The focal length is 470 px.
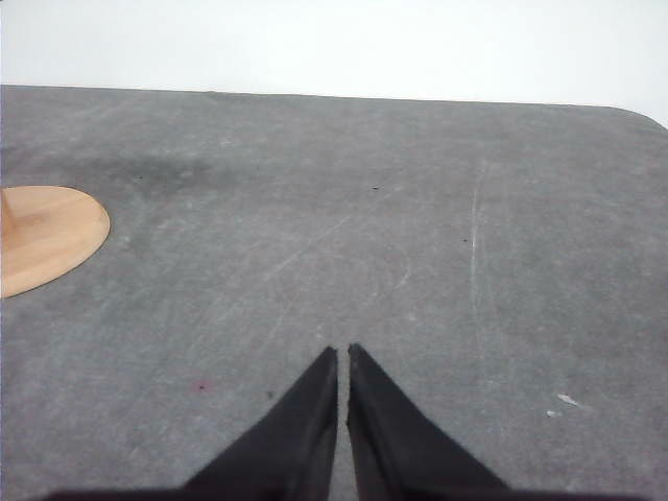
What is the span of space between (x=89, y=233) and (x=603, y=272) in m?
0.383

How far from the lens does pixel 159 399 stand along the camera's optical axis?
246 millimetres

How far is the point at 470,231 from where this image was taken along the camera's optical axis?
1.283 feet

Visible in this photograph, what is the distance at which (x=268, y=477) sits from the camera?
0.225 feet

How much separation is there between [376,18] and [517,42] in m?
0.191

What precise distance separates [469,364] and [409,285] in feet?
0.250

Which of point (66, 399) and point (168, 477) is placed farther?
point (66, 399)

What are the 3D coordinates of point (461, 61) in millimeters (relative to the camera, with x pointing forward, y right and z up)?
(653, 163, 259)

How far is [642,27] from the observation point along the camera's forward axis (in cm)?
61.5

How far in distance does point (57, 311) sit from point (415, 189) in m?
0.309

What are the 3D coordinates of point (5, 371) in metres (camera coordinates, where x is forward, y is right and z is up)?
(0.258, -0.184, -0.067)

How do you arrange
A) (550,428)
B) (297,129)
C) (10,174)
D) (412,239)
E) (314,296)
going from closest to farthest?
(550,428), (314,296), (412,239), (10,174), (297,129)

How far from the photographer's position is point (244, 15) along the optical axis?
2.098ft

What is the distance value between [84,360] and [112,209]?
178mm

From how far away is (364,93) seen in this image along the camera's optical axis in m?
0.685

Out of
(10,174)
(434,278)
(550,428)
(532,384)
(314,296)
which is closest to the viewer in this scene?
(550,428)

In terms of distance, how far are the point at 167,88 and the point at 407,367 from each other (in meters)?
0.605

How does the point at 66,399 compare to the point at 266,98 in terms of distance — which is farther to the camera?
the point at 266,98

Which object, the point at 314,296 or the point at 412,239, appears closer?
the point at 314,296

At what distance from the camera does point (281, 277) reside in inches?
13.14

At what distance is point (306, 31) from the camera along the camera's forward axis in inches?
25.40

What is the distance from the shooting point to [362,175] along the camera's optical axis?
1.562 ft

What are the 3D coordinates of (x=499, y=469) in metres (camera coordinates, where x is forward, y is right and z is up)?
(0.218, 0.072, -0.101)
